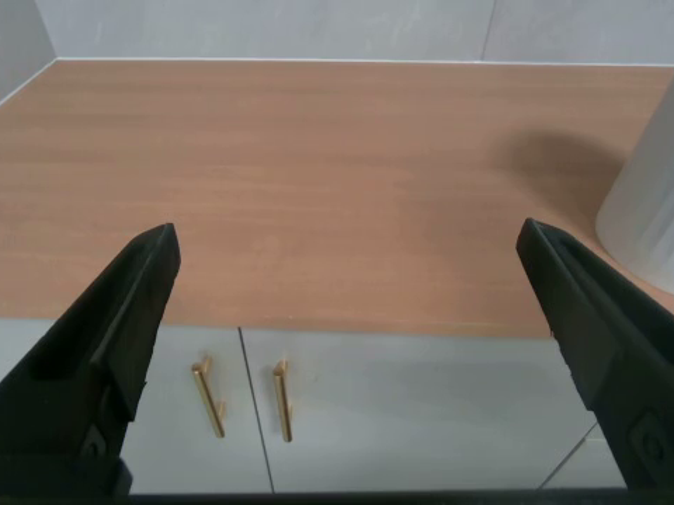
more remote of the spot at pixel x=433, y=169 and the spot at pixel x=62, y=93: the spot at pixel x=62, y=93
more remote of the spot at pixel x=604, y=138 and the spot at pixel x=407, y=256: the spot at pixel x=604, y=138
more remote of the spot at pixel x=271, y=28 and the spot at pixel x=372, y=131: the spot at pixel x=271, y=28
